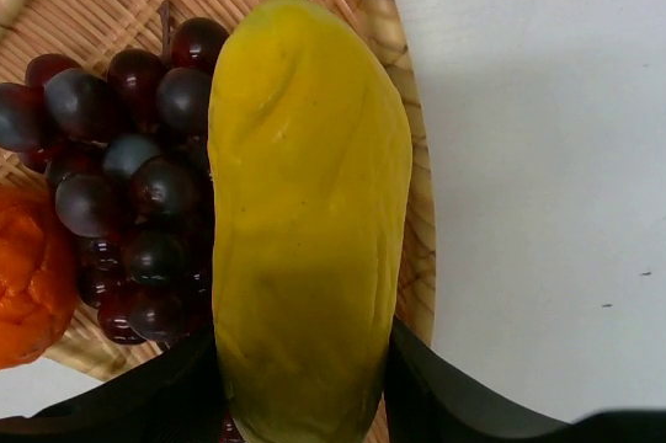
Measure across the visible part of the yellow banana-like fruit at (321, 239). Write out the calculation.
Real size ≈ 4.2 cm
Opposite edges: (214, 239), (403, 239)
Size in the image = 403 - 214 = 189 px
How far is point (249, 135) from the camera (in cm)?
9.2
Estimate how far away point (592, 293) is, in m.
0.23
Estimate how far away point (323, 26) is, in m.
0.09
